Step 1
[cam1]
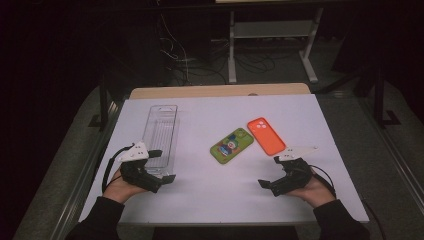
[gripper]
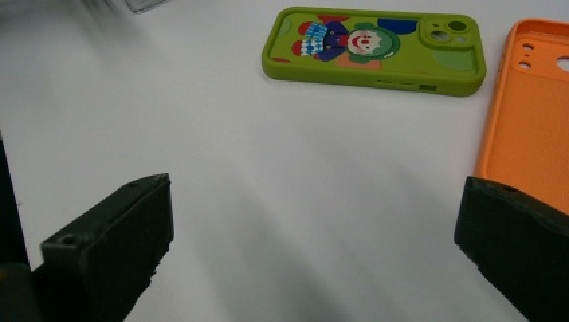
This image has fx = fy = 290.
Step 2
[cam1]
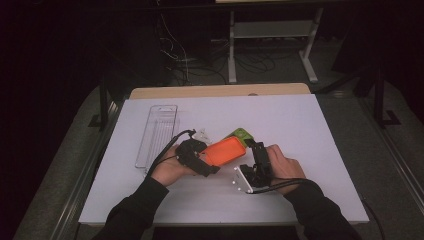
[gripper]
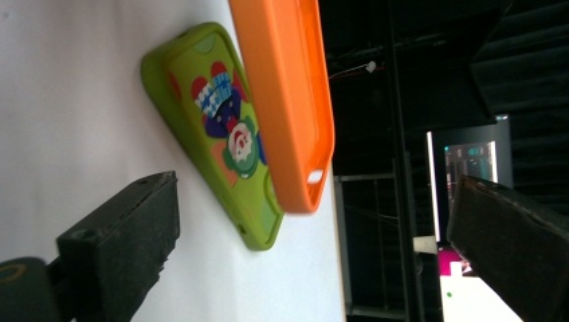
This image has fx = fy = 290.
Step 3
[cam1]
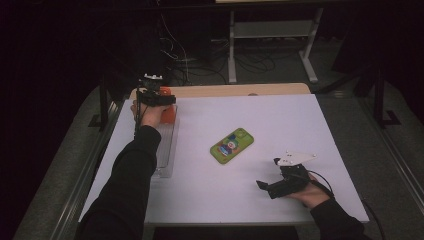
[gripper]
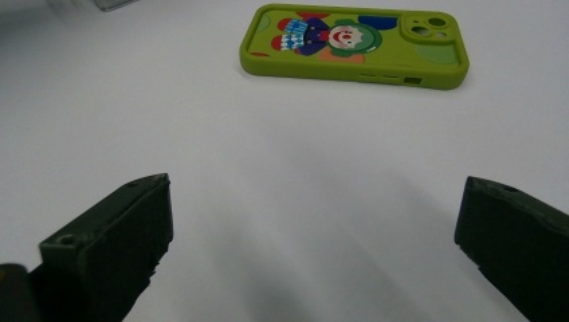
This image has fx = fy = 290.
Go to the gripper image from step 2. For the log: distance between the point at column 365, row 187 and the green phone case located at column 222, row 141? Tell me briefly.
Estimated: 59.9 inches.

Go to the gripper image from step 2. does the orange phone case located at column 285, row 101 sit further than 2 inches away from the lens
yes

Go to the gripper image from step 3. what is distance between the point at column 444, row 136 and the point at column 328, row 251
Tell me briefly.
Around 3.8 inches, point to point.

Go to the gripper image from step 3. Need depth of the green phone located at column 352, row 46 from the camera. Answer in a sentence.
The green phone located at column 352, row 46 sits about 7.9 inches away.

